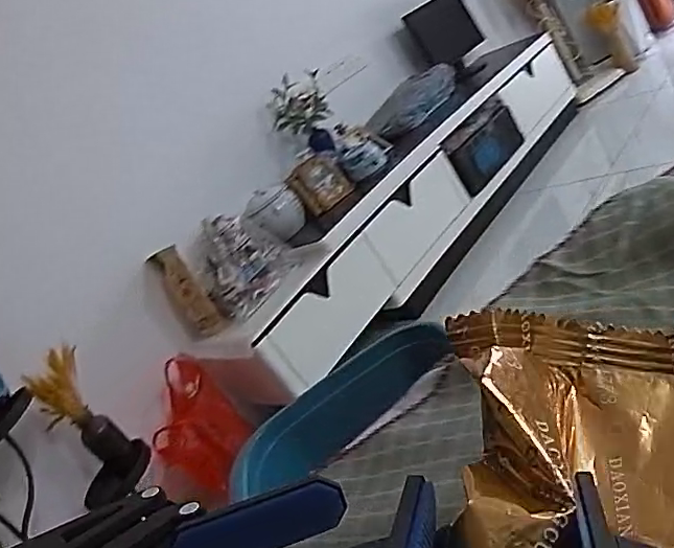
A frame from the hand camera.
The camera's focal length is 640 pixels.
Operator: Estimate how far from the lens pixel (510, 150) is. Use feet. Reply in plain English.
Robot: Pixel (510, 150) appears at a camera distance of 8 ft.
Operator: The white TV cabinet near (401, 229) vs pixel (595, 400): how much deeper into the scene is the first? Use feet. Reply in plain English.
Robot: The range offset of the white TV cabinet near (401, 229) beyond pixel (595, 400) is 6 ft.
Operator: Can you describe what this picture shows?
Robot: A tilted view of a room shows a long white cabinet with a dark top holding a screen, a plant and various jars and bags, with a shiny gold wrapper near the gripper in the foreground.
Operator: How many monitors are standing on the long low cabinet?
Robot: There is one monitor on the cabinet.
Operator: Could you check which is nearer to the camera, pixel (3, 350) or pixel (229, 217)? Reply in plain English.
Robot: Looking at pixel (3, 350) and pixel (229, 217), what sits nearer the lens is pixel (3, 350).
Operator: Which one is deeper in the image, pixel (613, 450) or pixel (265, 431)? Reply in plain English.
Robot: Ranking pixel (265, 431) and pixel (613, 450) by depth, the farther comes out as pixel (265, 431).
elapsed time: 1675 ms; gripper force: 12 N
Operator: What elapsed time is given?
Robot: The elapsed time is 1675 ms.
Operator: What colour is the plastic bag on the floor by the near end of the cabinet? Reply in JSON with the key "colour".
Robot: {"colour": "red"}
